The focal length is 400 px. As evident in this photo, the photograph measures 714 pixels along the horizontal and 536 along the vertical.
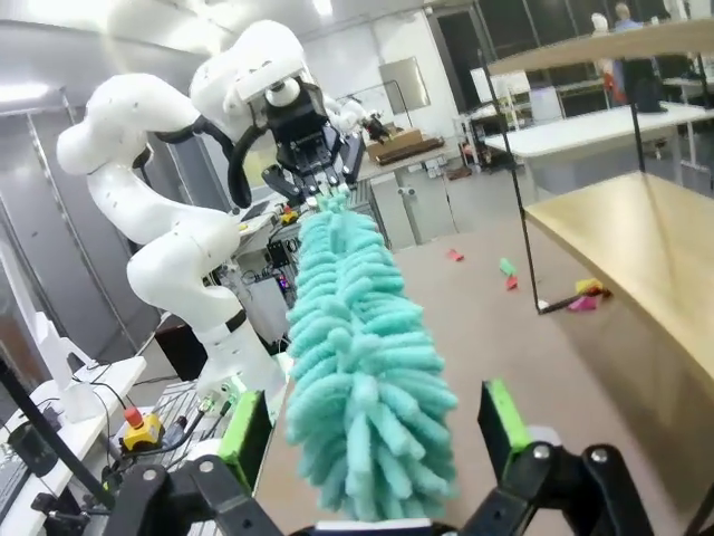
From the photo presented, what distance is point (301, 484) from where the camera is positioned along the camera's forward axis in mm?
410

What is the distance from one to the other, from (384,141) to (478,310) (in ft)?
6.25

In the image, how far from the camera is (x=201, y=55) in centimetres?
382.7

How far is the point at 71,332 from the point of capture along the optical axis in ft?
9.51

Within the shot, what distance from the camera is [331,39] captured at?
5.00 metres

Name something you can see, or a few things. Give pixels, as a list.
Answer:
- duster [357, 347]

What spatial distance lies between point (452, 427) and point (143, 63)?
421.7cm

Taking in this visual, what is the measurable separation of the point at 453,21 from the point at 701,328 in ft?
21.17

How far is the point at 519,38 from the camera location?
534.6 centimetres

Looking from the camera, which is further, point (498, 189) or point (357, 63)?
point (357, 63)

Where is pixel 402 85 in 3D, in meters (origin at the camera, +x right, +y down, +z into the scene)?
(0.653, -2.819, 5.362)

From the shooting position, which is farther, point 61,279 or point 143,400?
point 61,279

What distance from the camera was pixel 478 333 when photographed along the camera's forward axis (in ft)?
1.82

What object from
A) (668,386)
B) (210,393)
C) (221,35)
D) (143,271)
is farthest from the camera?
(221,35)

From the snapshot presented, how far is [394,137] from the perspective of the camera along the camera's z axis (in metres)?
2.32

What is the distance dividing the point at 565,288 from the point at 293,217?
1892mm

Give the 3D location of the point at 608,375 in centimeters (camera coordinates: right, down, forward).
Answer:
(28.7, 11.0, 38.8)

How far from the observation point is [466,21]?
202.39 inches
